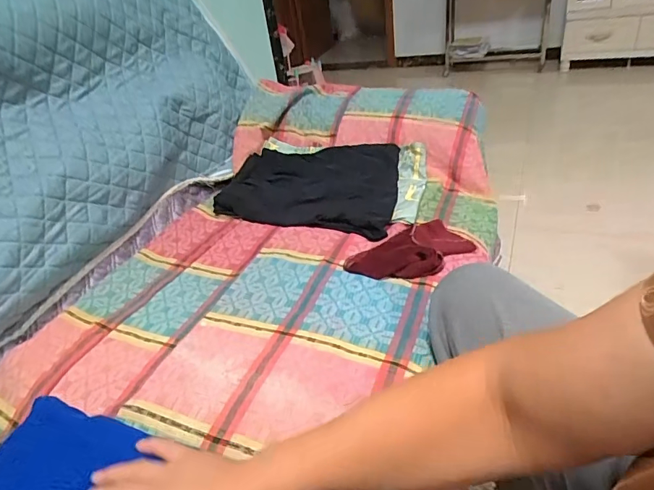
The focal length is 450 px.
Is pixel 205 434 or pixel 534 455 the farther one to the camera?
pixel 205 434

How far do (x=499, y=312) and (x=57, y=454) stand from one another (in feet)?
1.617

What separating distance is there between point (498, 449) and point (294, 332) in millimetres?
350

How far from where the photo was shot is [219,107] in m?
1.050

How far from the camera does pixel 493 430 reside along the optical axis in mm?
329

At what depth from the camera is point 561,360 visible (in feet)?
0.966

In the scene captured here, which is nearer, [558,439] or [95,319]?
[558,439]

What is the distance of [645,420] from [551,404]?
0.174 ft

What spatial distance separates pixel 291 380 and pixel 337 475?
0.708ft

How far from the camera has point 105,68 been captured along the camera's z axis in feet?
2.909

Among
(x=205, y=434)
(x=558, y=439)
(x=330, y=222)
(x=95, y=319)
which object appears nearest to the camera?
(x=558, y=439)

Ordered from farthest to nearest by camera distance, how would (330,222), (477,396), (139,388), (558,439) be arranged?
(330,222), (139,388), (477,396), (558,439)

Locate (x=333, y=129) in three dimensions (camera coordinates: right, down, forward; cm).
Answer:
(1.6, -27.5, 107.3)

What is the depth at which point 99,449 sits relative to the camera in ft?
1.523

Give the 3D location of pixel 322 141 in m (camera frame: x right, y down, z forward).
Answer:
(-0.011, -0.253, 1.094)

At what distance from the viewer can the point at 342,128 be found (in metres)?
1.065

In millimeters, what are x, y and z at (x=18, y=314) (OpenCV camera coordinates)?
(-450, 101, 656)

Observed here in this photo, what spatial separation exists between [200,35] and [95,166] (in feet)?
1.683

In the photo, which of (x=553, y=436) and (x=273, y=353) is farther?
(x=273, y=353)

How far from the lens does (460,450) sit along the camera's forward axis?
0.338 metres

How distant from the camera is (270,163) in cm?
101.7

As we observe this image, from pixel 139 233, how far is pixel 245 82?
0.529m

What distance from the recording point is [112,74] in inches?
35.26
